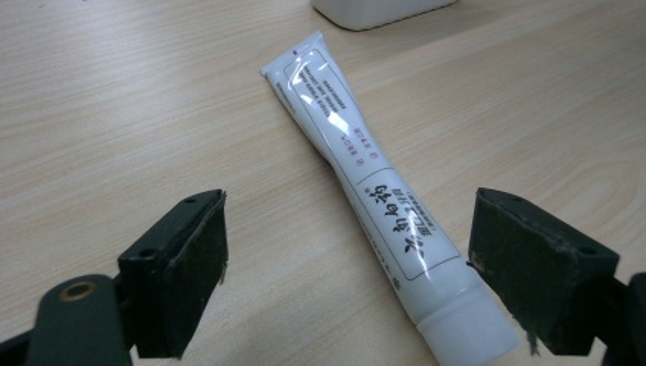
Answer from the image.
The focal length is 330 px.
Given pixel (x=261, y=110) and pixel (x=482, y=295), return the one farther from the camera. Pixel (x=261, y=110).
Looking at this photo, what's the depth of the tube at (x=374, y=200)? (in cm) 13 centimeters.
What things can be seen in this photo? A white squeeze tube with dark printing, part of a white object at the top edge, and two black gripper fingers are seen at a wood-grain table.
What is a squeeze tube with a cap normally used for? It is used to hold a cream, paste or gel that is squeezed out when needed.
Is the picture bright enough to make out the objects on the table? Yes, the light is good enough to see them clearly, though the image is a little soft.
